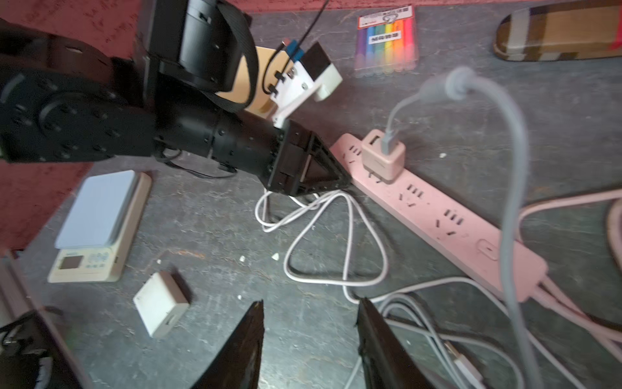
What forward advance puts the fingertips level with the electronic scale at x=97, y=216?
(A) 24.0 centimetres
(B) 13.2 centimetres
(A)

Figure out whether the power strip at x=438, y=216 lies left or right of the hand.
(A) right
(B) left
(A)

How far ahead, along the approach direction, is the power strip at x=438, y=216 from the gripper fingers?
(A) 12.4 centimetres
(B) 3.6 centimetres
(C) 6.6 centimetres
(A)

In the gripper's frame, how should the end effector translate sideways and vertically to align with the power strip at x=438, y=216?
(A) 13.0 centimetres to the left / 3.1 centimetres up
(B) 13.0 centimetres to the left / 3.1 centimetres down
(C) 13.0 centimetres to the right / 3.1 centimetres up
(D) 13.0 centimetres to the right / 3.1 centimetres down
(D)

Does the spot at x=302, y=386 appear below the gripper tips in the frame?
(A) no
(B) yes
(B)

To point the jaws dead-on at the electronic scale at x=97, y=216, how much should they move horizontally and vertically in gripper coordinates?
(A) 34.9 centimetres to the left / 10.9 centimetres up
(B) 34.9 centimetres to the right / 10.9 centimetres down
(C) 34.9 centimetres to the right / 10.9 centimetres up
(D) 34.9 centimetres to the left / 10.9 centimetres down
(D)

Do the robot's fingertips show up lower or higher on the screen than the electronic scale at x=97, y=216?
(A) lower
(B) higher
(A)

